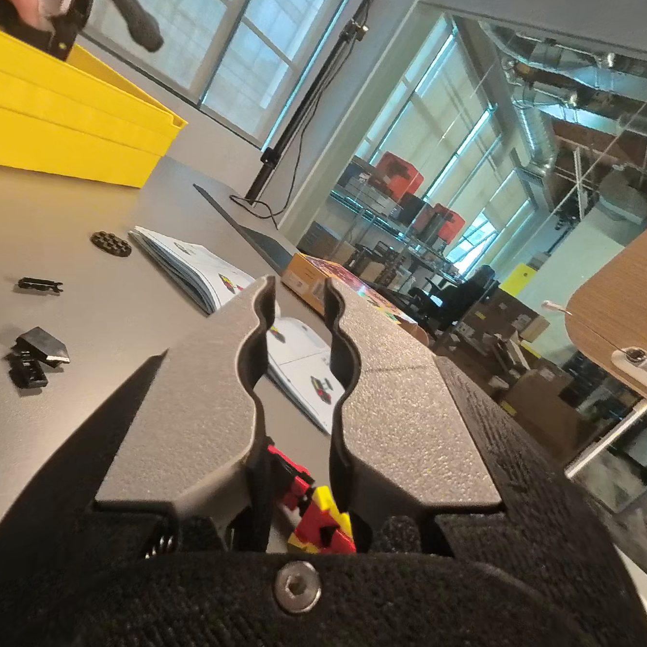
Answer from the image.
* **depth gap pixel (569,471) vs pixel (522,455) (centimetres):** 30.5
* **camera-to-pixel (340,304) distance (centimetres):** 11.7
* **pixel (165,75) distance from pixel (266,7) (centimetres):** 91.7
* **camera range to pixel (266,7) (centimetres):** 279.7
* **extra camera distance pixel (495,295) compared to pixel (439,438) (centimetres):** 392.4
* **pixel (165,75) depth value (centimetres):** 263.1
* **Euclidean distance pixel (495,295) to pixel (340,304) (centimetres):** 424.3
